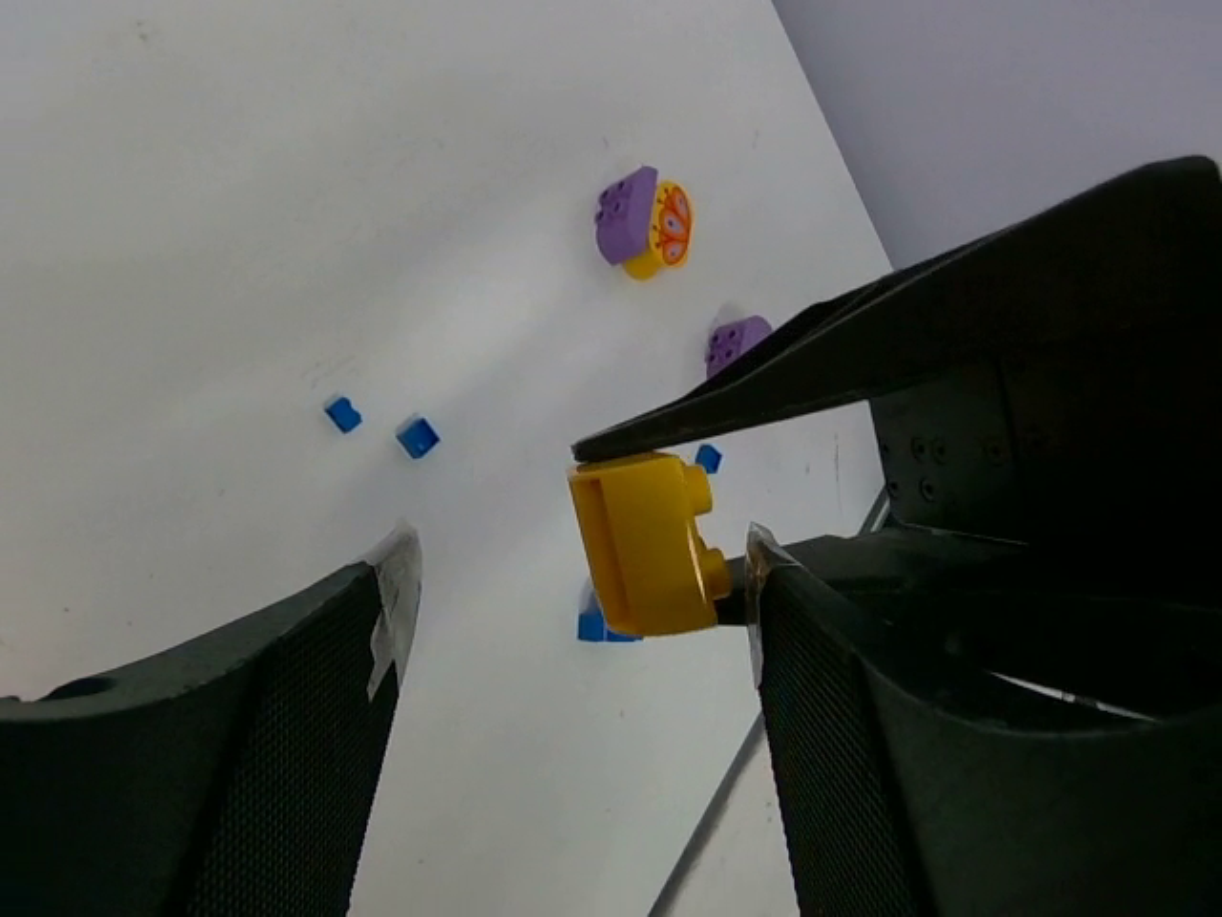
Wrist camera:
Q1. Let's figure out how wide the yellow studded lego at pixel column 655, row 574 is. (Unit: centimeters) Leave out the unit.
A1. 2.1

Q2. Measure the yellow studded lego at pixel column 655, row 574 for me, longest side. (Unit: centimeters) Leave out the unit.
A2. 3.3

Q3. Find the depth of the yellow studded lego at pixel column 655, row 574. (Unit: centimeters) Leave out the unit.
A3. 13.6

